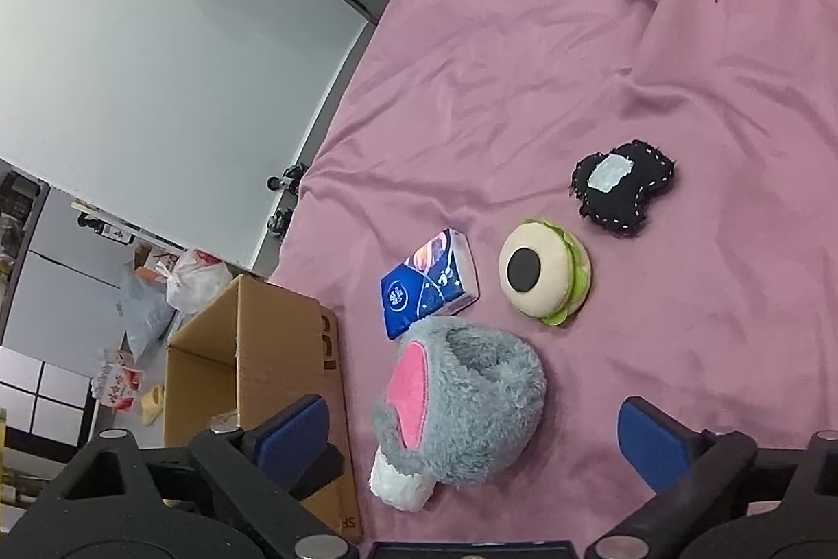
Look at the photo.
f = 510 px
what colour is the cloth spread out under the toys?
dusty pink

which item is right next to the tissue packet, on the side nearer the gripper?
the fluffy plush thing is right next to the tissue packet.

From the camera, how far is the grey plush at (x=462, y=411) in millimetres? Reply in plain English.
The camera is 226 millimetres from the grey plush at (x=462, y=411).

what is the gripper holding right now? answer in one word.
nothing

Width of the grey plush at (x=462, y=411) please. I need it in millimetres. Reply in plain English.
I'd say 76 millimetres.

